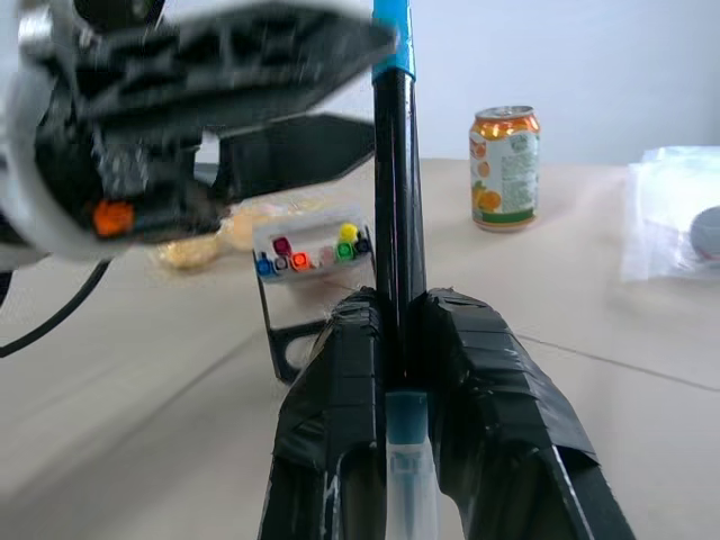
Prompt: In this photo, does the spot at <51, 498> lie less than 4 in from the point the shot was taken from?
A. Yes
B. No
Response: B. No

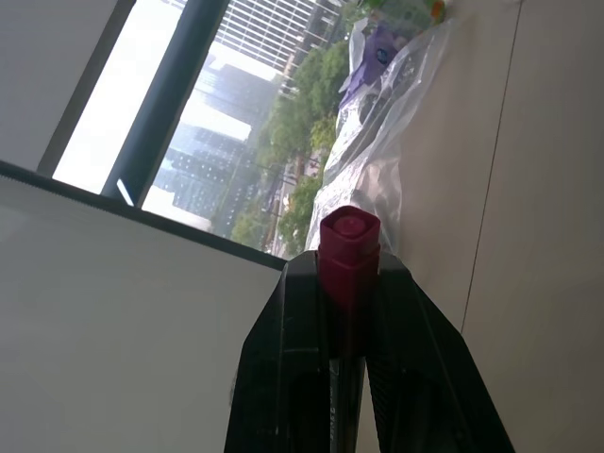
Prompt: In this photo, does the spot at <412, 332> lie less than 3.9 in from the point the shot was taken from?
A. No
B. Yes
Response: B. Yes

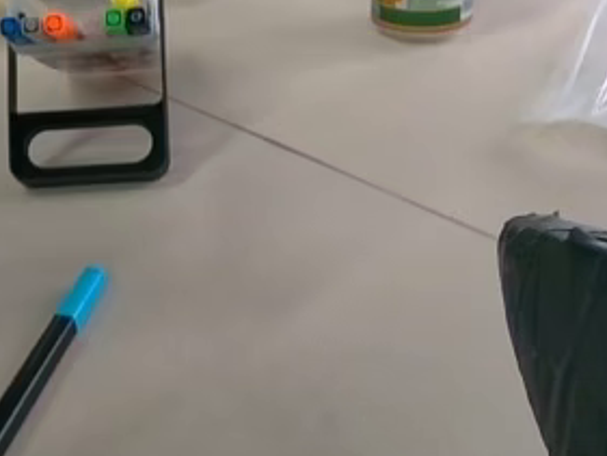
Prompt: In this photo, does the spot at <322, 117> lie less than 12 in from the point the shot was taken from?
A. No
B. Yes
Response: A. No

